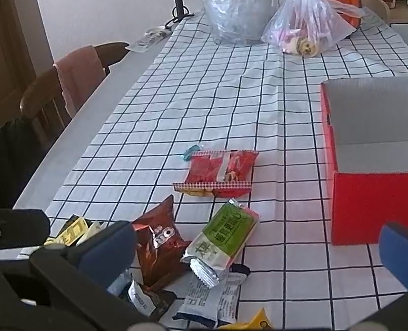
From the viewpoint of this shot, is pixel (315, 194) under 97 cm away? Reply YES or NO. YES.
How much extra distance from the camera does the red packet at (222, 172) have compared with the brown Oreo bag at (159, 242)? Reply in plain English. Subtracting the depth of the brown Oreo bag at (159, 242) from that of the red packet at (222, 172) gives 9.8 cm.
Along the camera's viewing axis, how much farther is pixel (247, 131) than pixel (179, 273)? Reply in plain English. Behind pixel (179, 273), at a greater camera distance, sits pixel (247, 131), by 22.3 cm.
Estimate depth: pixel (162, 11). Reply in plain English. The distance between the lens and pixel (162, 11) is 132.9 cm.
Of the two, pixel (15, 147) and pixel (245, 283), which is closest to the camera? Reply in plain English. From the camera's viewpoint, the closer of pixel (15, 147) and pixel (245, 283) is pixel (245, 283).
